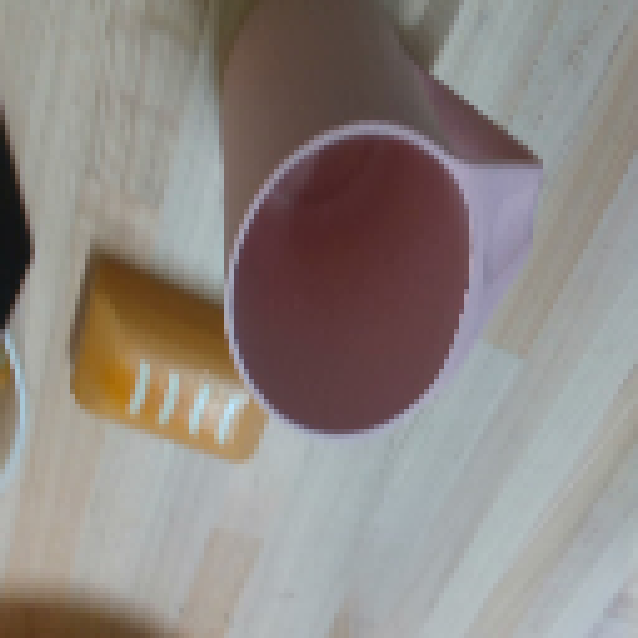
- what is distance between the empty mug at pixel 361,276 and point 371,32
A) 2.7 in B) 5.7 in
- A)
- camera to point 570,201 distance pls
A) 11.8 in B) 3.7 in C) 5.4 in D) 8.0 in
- A)
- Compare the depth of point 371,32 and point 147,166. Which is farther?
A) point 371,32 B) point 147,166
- B)
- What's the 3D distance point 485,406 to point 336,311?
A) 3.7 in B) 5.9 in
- B)
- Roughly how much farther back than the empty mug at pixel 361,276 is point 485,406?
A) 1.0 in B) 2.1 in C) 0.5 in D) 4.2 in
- D)
